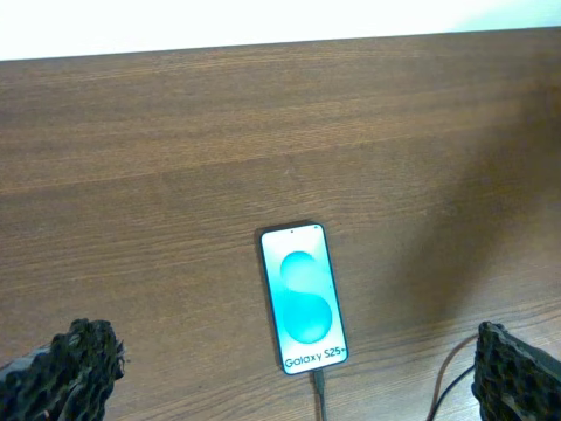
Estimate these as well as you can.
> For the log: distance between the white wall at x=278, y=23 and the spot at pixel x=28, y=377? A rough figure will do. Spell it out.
forty-six centimetres
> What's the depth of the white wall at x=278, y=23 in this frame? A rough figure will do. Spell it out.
forty-six centimetres
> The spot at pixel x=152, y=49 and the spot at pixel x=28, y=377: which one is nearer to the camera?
the spot at pixel x=28, y=377
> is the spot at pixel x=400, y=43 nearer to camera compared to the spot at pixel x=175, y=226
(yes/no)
no
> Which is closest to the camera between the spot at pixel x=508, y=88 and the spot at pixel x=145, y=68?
the spot at pixel x=145, y=68
